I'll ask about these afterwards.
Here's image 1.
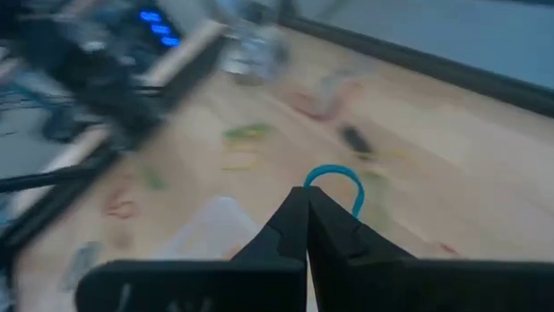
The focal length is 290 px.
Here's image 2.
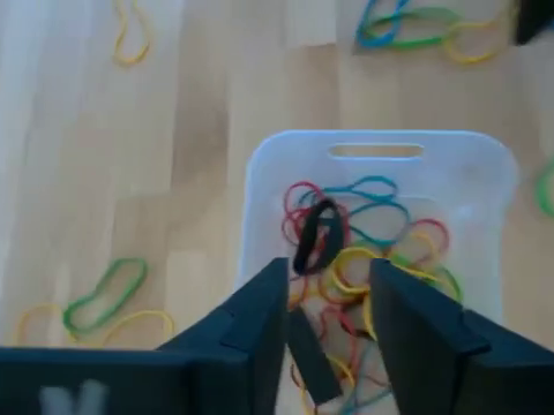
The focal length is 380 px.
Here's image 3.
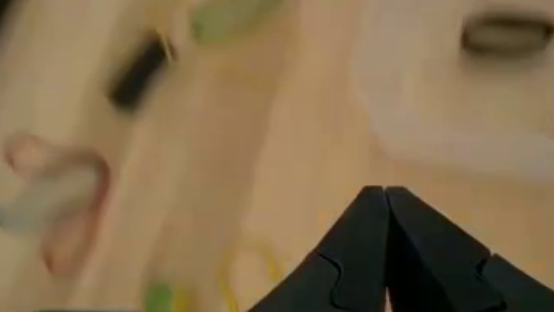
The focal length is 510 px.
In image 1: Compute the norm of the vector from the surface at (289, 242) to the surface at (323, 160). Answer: approx 34.3 cm
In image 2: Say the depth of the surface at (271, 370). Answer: Depth: 7.6 cm.
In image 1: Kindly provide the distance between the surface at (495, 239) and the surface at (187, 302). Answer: That's roughly 33.3 cm.
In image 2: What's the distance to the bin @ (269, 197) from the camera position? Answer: The bin @ (269, 197) sits about 28.4 cm away.
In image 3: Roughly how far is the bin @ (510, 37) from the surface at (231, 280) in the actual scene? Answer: Around 23.0 cm.
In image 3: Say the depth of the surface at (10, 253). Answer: It's roughly 35.6 cm from the lens.
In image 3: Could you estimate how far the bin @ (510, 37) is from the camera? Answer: I'd estimate 30.8 cm.
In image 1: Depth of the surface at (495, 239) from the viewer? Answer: It's about 27.7 cm away.
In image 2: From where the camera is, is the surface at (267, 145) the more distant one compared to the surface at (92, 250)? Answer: No
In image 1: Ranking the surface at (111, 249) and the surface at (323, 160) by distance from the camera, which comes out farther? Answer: The surface at (111, 249) is further away.
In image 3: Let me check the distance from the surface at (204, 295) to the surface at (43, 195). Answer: My estimate is 13.7 cm.
